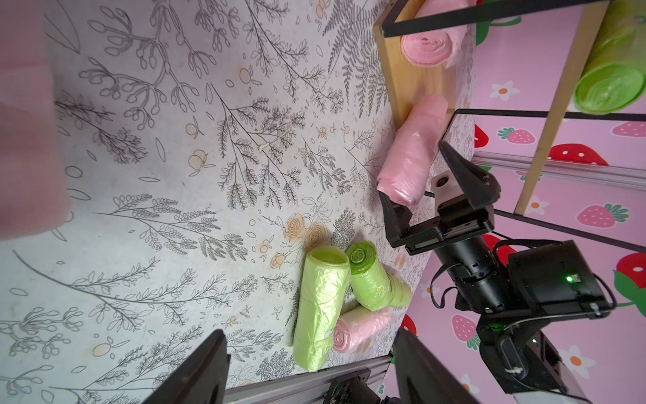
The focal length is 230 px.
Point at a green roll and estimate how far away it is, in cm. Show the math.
Pixel: (326, 271)
Edges: (299, 305), (340, 312)
Size in pixels = √((340 − 299)² + (312 − 305)²) = 42 px
Real size ≈ 4.9 cm
Depth = focal length × real size / size in pixels = 230 × 4.9 / 42 = 26.8 cm
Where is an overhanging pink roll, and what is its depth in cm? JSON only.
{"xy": [429, 48], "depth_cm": 26.8}
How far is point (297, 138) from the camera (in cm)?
21.5
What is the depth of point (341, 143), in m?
0.261
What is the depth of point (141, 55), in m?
0.123
